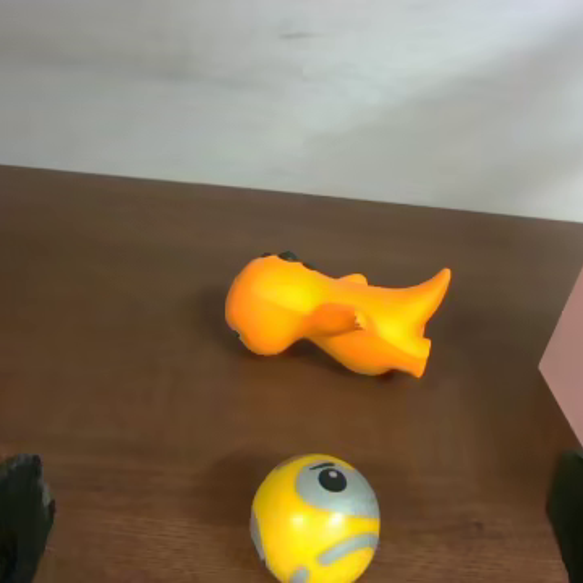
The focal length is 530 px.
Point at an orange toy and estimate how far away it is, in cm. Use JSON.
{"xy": [361, 321], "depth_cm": 32.1}
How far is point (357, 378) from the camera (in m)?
0.360
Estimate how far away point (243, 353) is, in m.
0.370
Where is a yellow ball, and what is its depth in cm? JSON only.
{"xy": [314, 504], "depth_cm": 22.0}
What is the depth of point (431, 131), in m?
0.578
